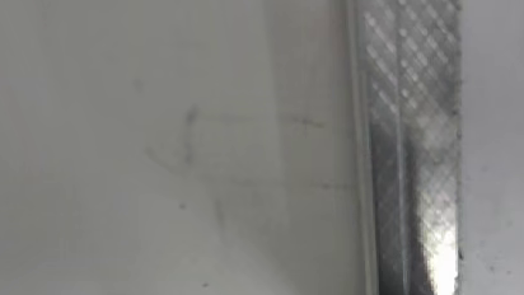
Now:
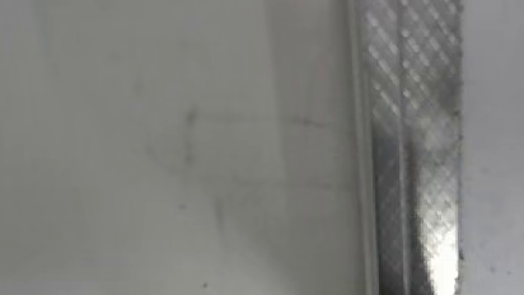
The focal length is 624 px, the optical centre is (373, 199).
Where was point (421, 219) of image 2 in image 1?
[420, 218]
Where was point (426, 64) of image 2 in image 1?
[424, 63]
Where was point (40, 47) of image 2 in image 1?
[39, 49]
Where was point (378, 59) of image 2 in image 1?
[376, 58]
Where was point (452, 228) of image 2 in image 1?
[451, 227]
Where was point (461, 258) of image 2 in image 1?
[460, 258]
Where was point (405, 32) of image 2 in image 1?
[402, 31]
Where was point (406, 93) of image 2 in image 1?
[404, 92]
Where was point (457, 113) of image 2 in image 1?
[455, 112]
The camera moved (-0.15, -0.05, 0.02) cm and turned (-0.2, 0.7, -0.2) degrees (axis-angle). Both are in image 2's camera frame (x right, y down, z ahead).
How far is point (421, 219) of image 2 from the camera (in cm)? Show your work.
In image 1: (420, 218)
Lens distortion: small
Corrected for the turn = (420, 218) rotated by (0.2, -0.7, 0.2) degrees = (412, 216)
Parallax in x = 412 - 421 = -9 px, too small to triangulate
Estimated depth ~ 10.6 cm
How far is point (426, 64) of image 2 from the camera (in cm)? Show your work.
In image 1: (424, 63)
Lens distortion: small
Corrected for the turn = (424, 63) rotated by (0.2, -0.7, 0.2) degrees = (417, 61)
Parallax in x = 417 - 426 = -9 px, too small to triangulate
Estimated depth ~ 9.9 cm
